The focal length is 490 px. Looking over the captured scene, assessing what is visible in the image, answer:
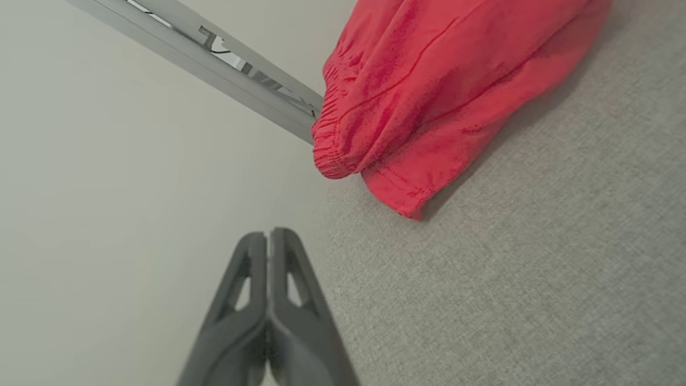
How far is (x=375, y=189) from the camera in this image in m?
0.288

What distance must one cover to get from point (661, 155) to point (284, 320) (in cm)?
17.1

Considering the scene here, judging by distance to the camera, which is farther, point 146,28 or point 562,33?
point 146,28

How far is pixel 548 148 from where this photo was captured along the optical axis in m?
0.234

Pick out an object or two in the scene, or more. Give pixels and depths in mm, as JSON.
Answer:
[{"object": "garment", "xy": [481, 14], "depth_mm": 231}]

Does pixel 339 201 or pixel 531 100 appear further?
pixel 339 201

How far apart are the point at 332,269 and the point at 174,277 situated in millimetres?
558

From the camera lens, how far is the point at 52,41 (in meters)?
0.586

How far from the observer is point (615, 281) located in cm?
18.2

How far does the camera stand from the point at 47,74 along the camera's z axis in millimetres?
603

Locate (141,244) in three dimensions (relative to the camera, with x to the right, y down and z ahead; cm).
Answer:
(-33.1, 8.6, 75.9)

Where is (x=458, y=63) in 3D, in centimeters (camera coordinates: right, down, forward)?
(5.2, -6.0, 23.9)

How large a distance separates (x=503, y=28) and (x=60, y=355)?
935 millimetres

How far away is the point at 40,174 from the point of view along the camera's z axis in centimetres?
66.7

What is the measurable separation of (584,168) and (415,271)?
3.58 inches

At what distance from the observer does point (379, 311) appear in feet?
0.873

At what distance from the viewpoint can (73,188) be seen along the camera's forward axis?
687 millimetres

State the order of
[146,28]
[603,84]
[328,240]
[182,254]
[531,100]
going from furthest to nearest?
[182,254]
[146,28]
[328,240]
[531,100]
[603,84]
